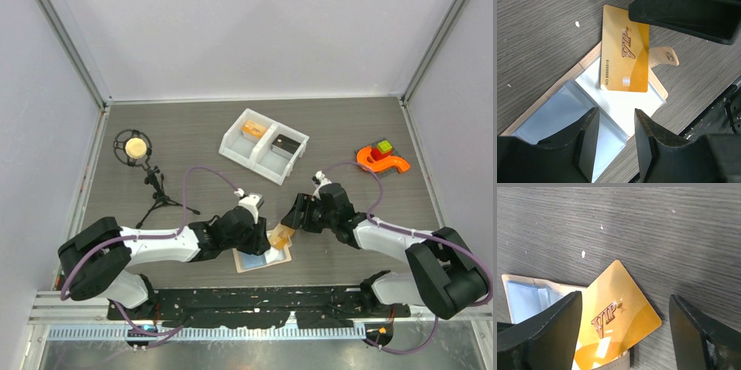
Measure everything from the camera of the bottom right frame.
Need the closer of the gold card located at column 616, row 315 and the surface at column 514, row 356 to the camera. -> surface at column 514, row 356
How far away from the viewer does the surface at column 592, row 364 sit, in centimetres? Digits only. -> 19.0
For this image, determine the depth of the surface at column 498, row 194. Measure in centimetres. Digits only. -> 24.9
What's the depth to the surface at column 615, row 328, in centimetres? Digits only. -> 17.8
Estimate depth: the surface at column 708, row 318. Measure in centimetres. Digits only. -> 10.0
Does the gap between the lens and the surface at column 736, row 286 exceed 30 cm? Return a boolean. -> false
